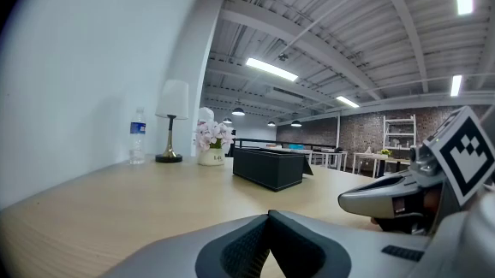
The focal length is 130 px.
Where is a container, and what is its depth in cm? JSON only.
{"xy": [268, 167], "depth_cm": 32.2}
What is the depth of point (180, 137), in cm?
96.9
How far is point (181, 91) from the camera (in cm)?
51.1
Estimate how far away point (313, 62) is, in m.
2.69
